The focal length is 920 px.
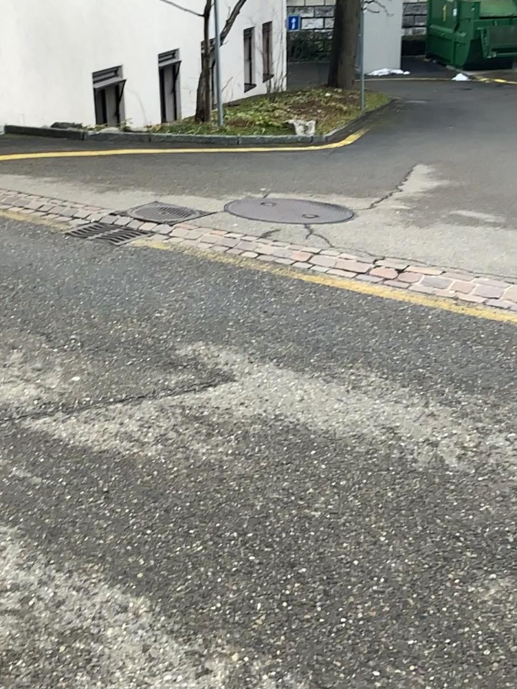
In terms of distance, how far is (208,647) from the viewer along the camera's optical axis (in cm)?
238

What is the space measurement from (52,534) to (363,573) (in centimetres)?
92

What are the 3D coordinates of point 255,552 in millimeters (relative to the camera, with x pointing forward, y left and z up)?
(2760, 10, -602)

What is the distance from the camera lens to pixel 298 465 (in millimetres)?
3222

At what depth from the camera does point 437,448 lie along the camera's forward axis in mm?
3358

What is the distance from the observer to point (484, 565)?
275 cm

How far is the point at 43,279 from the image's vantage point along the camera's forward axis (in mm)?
4871

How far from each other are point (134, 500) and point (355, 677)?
961 millimetres

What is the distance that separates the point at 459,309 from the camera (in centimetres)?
465

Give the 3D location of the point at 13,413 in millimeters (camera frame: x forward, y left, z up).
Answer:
(3488, 928, -262)

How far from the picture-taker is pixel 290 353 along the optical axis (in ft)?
13.4

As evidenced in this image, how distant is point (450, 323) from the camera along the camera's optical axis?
4481mm

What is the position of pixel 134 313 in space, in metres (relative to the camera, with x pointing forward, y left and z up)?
(4.46, 0.60, 0.15)

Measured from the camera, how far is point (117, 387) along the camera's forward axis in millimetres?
3731
